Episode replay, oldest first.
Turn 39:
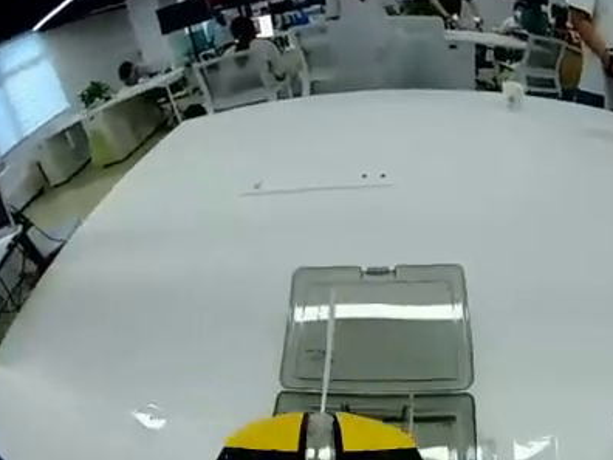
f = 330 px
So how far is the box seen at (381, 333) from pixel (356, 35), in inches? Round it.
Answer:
46 inches
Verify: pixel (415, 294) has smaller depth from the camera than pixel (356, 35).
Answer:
Yes
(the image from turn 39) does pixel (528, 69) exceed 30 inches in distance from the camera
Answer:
Yes
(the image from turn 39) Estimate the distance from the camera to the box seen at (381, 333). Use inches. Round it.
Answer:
11 inches
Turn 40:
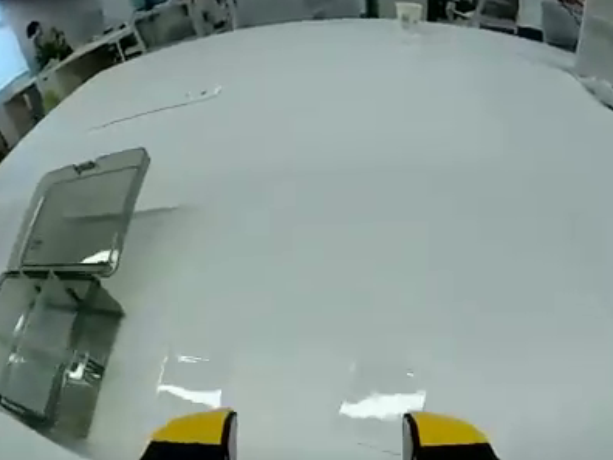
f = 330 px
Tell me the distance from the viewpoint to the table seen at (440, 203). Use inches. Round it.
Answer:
11 inches
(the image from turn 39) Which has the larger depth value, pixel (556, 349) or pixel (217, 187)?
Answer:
Pixel (217, 187)
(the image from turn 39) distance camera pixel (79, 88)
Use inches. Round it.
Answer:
152 inches
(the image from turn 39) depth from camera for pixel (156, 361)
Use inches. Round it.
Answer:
13 inches
